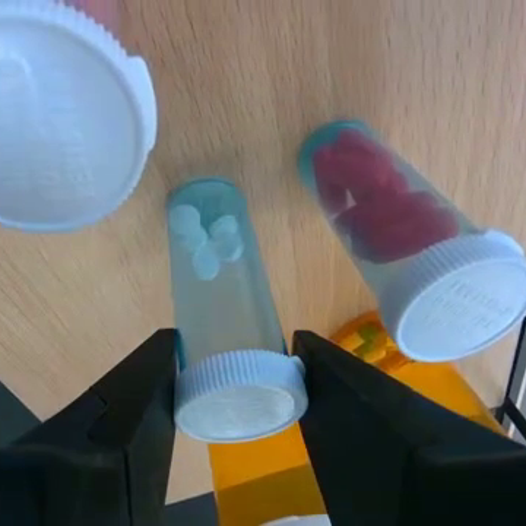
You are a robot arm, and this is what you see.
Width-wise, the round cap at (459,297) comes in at twenty-five millimetres.
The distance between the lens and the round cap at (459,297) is eighty millimetres.
